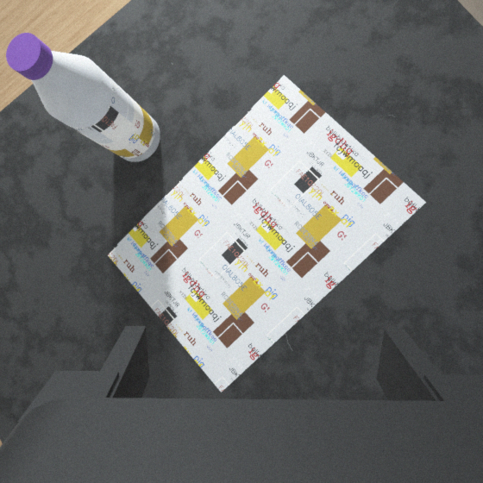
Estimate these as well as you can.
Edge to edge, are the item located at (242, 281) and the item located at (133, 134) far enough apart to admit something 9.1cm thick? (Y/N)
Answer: N.
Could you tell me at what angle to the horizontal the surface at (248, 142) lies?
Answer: About 0 degrees.
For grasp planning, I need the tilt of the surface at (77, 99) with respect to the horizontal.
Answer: About 63 degrees.
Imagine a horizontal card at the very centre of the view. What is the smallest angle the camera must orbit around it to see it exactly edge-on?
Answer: About 78 degrees.
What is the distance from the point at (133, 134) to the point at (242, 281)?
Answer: About 19.8cm.
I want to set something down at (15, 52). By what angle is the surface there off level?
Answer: About 0 degrees.
